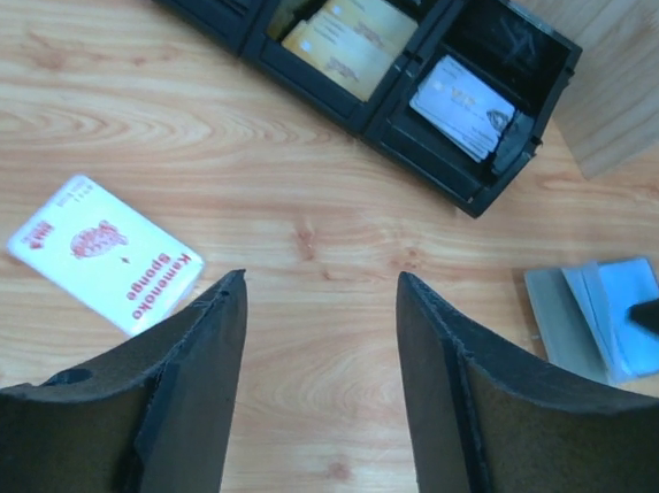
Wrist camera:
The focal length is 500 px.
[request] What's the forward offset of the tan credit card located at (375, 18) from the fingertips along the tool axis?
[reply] approx. 15.1 inches
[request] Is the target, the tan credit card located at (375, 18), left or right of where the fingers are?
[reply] right
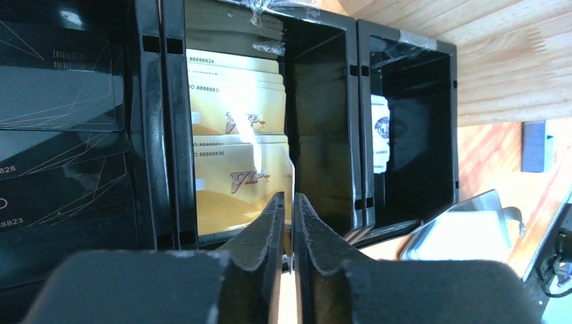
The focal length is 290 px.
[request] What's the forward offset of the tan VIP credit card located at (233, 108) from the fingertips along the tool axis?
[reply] approx. 3.6 inches
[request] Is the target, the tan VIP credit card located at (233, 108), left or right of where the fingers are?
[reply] left
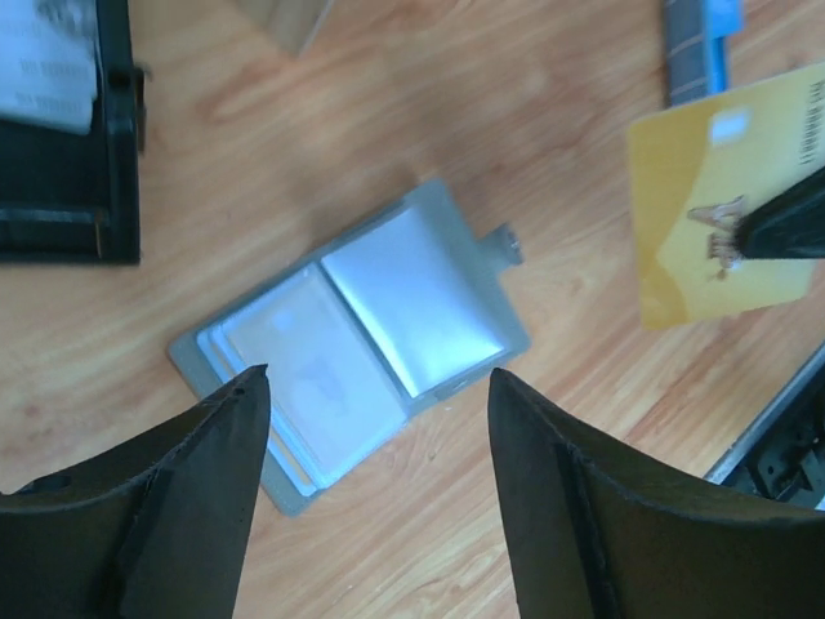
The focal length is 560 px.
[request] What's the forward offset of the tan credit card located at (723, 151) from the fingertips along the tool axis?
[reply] approx. 2.0 inches
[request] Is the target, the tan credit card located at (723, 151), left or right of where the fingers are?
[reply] right
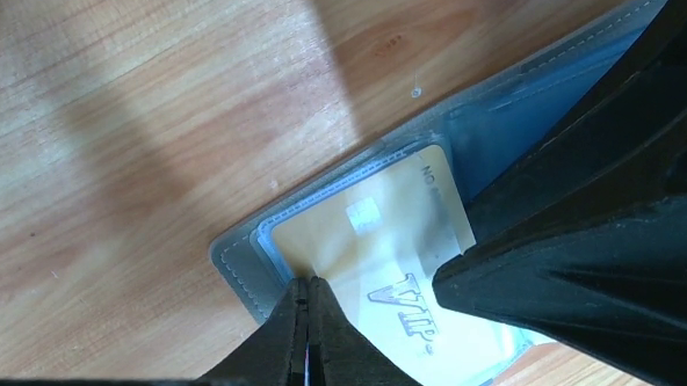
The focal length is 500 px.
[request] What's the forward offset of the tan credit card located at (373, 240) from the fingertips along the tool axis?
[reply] approx. 0.4 inches
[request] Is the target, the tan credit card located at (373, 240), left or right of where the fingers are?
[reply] right
